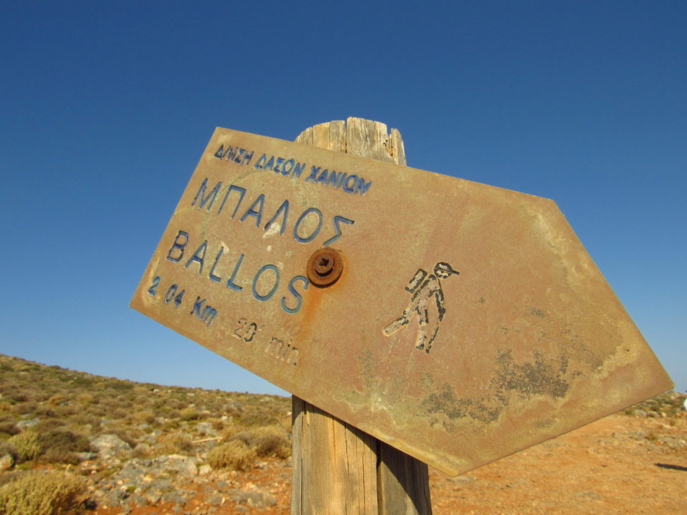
Before I go further, how long is the rusty metal sign at (395, 297)?
Options: 0.25 m | 0.40 m | 0.64 m | 1.04 m

0.40 m

From this vantage point, how far off is the rusty metal sign at (395, 297)?
Options: 0.78 m | 1.68 m | 0.37 m

0.37 m

